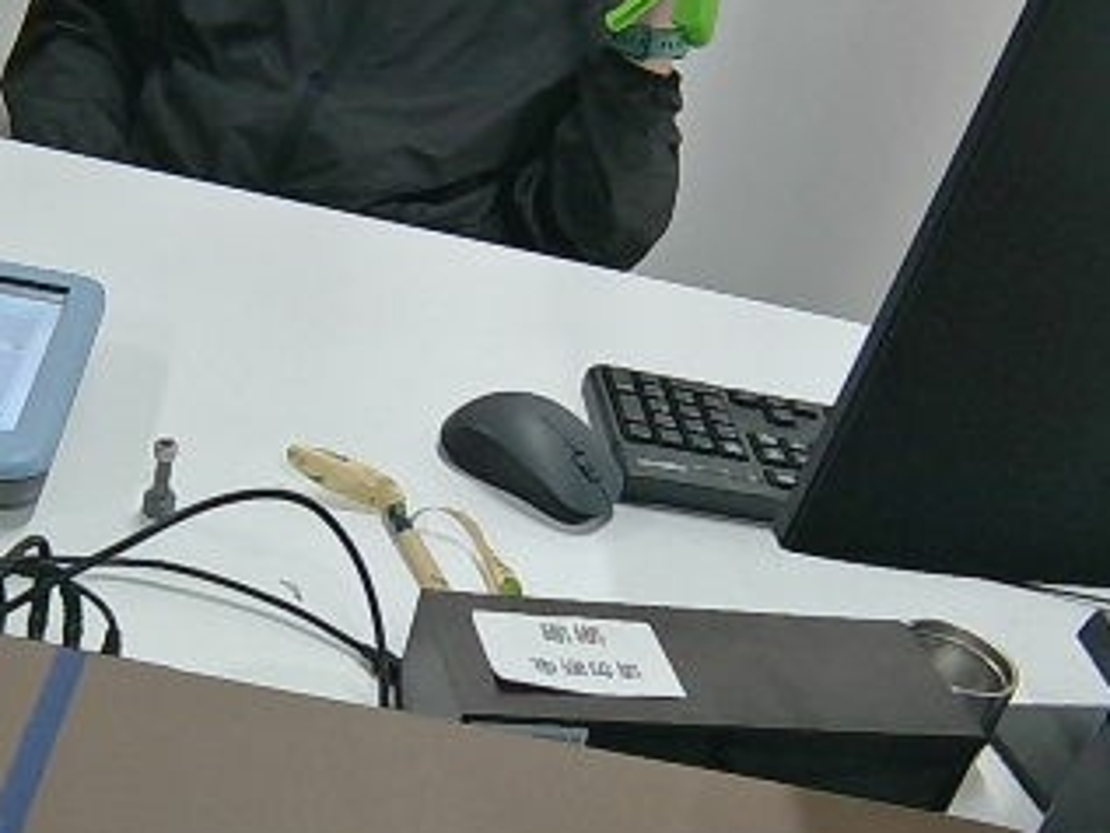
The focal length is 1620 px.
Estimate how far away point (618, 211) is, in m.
1.404
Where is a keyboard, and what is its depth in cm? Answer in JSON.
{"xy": [716, 449], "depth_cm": 93.7}
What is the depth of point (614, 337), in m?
1.081
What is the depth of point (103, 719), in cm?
50.5
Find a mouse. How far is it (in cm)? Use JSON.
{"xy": [519, 442], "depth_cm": 87.6}
